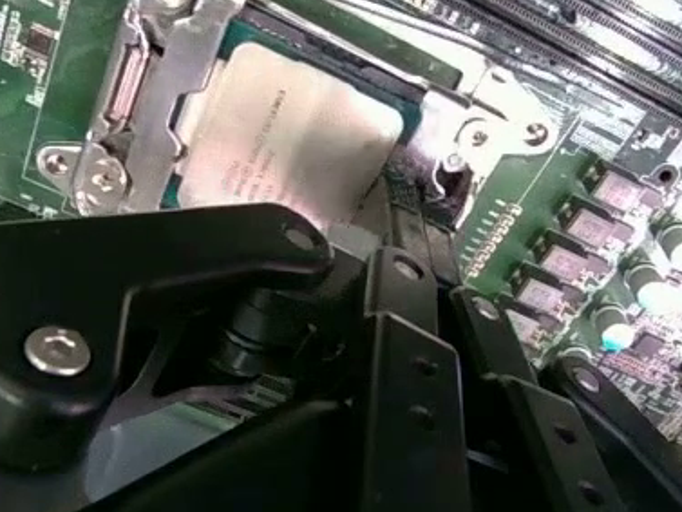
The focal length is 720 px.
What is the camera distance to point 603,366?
190 mm

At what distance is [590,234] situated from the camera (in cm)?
16.2

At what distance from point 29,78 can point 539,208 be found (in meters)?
0.12

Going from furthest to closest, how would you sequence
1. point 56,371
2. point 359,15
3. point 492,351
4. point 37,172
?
point 37,172
point 359,15
point 492,351
point 56,371

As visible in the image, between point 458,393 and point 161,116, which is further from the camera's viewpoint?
point 161,116

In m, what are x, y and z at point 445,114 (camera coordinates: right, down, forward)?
(0.022, -0.030, 0.151)

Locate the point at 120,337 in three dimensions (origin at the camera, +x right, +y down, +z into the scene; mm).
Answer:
(-24, 9, 77)

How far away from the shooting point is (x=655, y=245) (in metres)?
0.17

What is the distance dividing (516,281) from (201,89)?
86mm

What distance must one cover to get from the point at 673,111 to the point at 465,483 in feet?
0.36

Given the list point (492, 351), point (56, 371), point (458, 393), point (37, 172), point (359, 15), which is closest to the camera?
point (56, 371)

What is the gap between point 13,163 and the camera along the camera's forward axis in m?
0.17

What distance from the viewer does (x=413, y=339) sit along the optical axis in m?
0.10

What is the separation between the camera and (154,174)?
160mm

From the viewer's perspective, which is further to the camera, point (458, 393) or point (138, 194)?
point (138, 194)

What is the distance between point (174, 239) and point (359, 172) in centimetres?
6.7

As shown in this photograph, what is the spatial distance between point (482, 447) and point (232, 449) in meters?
0.04

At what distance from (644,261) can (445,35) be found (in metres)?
0.07

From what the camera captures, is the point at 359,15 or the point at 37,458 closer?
the point at 37,458

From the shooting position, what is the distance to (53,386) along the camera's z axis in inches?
2.67

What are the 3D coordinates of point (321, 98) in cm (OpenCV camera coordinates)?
(-0.4, -3.2, 14.7)

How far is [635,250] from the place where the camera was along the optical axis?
171mm

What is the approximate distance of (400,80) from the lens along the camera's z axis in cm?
14.9
